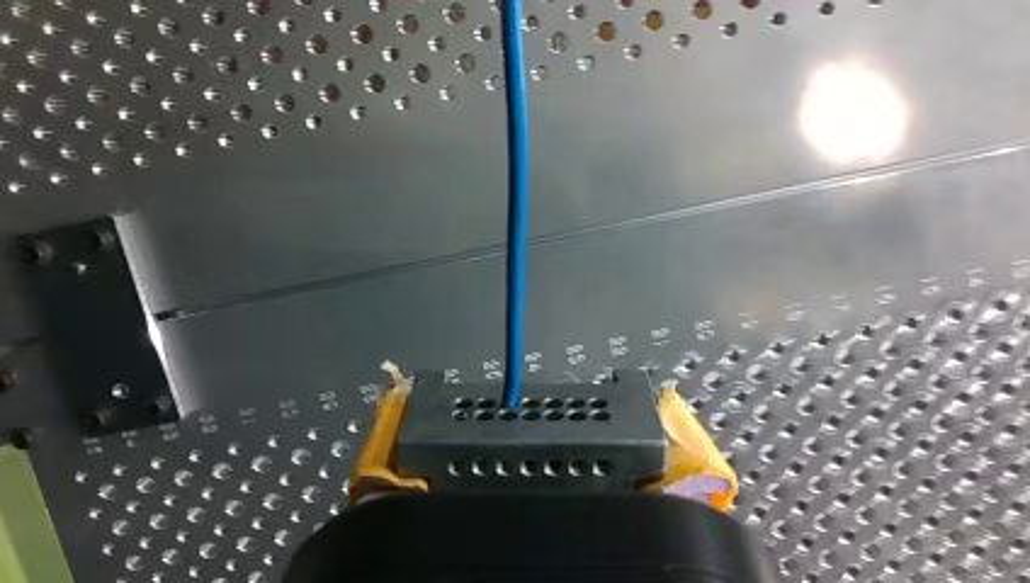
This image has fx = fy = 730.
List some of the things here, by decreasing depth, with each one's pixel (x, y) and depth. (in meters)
green block: [30, 547]; 0.371 m
black metal bracket: [112, 377]; 0.345 m

